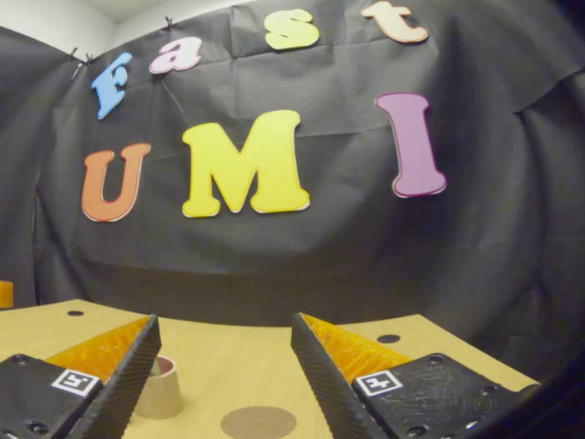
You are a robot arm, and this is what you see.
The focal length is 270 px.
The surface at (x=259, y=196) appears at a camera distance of 69.2 cm.
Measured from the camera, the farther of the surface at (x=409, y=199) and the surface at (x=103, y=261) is the surface at (x=103, y=261).
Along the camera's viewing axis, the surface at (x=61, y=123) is 85.6 cm out.
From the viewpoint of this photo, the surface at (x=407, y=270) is 61.2 cm away.
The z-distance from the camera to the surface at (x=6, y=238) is 63.6 cm.
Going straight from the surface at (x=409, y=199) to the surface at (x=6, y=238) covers 147.5 cm.
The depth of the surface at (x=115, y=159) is 81.9 cm.
